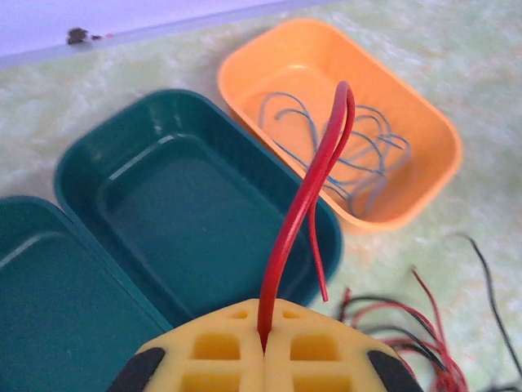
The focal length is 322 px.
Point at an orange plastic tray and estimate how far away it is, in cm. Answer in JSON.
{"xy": [432, 139], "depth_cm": 34.3}
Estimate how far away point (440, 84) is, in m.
0.430
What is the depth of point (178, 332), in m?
0.070
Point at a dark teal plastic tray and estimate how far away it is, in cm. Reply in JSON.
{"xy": [91, 156], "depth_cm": 29.9}
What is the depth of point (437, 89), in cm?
42.6
